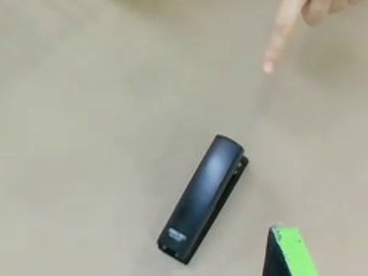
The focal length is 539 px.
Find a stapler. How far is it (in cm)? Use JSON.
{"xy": [204, 198], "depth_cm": 45.9}
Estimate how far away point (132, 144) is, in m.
0.548
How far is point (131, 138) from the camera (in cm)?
55.1
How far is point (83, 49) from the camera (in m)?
0.621
